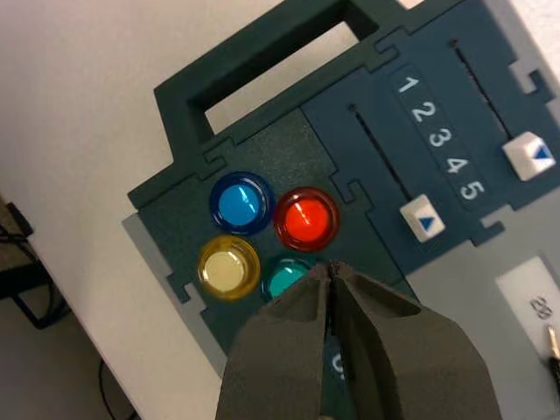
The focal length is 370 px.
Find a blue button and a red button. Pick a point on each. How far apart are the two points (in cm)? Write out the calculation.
Blue button: pixel (241, 201), depth ≈ 17.8 cm
Red button: pixel (305, 220), depth ≈ 17.7 cm
Gap across the image ≈ 3.2 cm
Depth gap = 17.8 - 17.7 = 0.1 cm
Straight-line distance = √(gap across the image² + depth gap²) = √(3.2² + 0.1²) = 3.2 cm
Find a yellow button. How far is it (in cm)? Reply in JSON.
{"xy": [229, 267], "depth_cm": 18.1}
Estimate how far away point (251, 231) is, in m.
0.18
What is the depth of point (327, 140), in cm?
18.1
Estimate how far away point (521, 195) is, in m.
0.18
